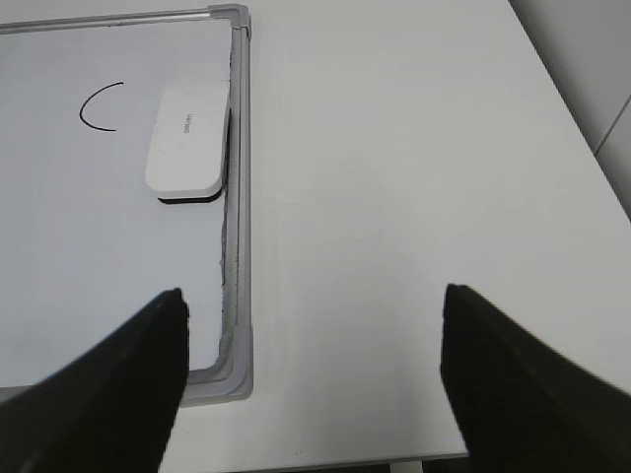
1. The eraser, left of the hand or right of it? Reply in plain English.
From the hand's current position, the eraser is to the left.
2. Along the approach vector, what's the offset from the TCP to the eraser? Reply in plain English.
Measured along the approach axis, the fingertips are short of the eraser by 11.7 in.
